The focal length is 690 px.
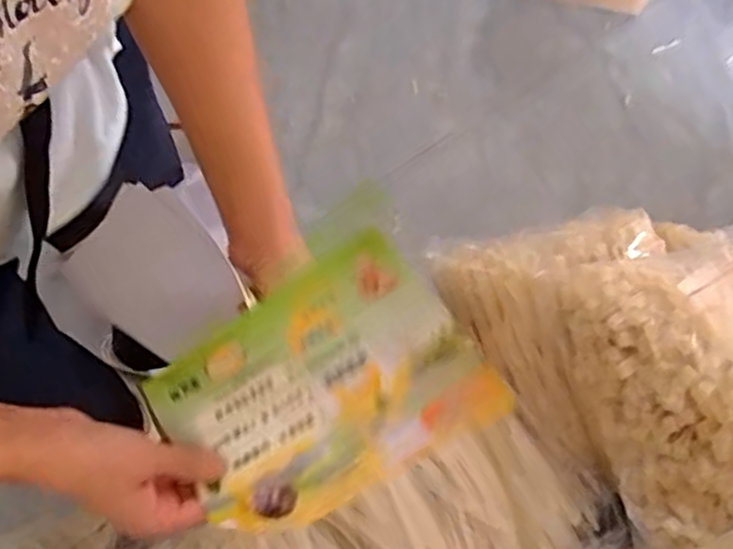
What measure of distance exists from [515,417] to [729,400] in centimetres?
26.3

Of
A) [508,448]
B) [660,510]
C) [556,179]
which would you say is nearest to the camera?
[660,510]

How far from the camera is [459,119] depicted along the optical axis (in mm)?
1536

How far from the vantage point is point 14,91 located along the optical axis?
0.29 metres

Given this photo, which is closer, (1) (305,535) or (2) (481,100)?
(1) (305,535)

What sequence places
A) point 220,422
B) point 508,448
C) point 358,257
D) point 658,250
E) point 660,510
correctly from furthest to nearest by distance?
point 658,250 > point 508,448 > point 660,510 > point 220,422 > point 358,257

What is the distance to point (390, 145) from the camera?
149.0cm

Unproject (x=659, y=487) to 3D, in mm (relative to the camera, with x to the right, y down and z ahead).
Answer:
(345, 250, 820)

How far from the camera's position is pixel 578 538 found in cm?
86.5

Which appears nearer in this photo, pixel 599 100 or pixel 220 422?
pixel 220 422

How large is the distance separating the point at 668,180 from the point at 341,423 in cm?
119.3

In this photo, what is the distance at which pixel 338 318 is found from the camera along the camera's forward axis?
0.42 m

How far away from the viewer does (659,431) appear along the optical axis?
0.83 meters

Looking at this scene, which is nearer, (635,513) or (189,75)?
(189,75)

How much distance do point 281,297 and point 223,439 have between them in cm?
10.5

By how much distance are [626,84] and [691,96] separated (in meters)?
0.15

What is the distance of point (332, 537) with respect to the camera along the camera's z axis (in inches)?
32.65

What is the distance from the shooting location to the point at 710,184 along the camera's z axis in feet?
4.99

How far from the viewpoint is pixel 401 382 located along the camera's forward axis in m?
0.43

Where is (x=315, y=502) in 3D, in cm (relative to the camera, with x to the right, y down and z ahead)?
(-3.2, 14.3, 43.7)

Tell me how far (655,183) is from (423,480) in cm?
87.3

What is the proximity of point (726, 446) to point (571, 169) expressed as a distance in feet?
2.62

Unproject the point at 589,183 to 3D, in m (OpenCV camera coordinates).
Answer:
(0.464, -0.190, 1.450)
